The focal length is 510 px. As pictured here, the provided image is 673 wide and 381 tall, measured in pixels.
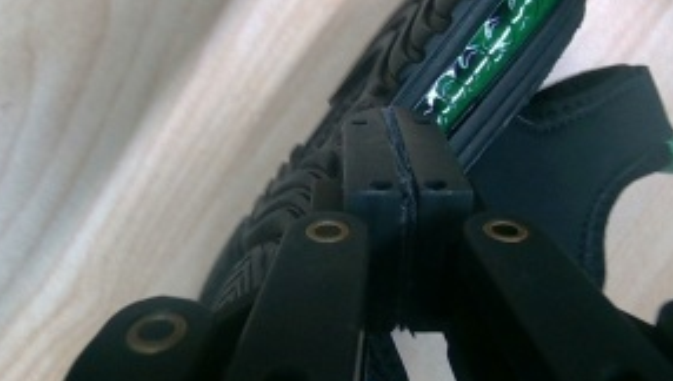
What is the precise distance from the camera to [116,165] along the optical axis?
17.5 cm

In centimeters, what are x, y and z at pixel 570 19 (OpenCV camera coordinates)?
(6.8, -5.0, 14.5)

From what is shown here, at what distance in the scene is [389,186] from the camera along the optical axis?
3.49 inches

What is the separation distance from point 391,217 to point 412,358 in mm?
120

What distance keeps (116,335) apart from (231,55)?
131 millimetres

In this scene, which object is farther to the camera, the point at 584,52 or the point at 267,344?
the point at 584,52

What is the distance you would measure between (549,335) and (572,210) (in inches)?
5.06

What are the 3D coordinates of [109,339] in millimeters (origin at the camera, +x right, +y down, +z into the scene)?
(-26, 17, 61)

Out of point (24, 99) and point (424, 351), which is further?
point (424, 351)

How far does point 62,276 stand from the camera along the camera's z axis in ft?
0.58

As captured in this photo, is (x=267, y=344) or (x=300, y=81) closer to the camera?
(x=267, y=344)

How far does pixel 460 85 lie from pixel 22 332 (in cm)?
16.5

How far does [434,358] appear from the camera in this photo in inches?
7.56

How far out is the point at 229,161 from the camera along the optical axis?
0.586 feet

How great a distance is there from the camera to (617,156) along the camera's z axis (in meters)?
0.17

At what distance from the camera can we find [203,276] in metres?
0.18

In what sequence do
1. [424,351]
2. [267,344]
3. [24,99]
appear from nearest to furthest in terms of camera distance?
[267,344]
[24,99]
[424,351]

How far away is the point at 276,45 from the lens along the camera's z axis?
177 mm

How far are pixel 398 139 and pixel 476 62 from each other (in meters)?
0.04

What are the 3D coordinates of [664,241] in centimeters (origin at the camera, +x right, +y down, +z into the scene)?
(12.9, 2.0, 19.8)

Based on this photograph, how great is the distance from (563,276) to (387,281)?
0.03m

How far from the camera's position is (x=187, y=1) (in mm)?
172

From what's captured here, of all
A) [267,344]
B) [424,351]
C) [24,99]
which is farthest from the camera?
[424,351]
